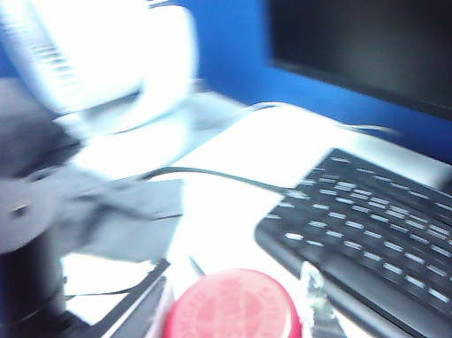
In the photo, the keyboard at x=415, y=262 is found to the right of the gripper.
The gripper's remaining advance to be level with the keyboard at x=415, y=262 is 16.8 cm.
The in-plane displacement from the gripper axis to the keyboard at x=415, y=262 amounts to 12.4 cm to the right and 19.3 cm down.
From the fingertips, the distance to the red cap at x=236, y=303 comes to 0.6 cm.
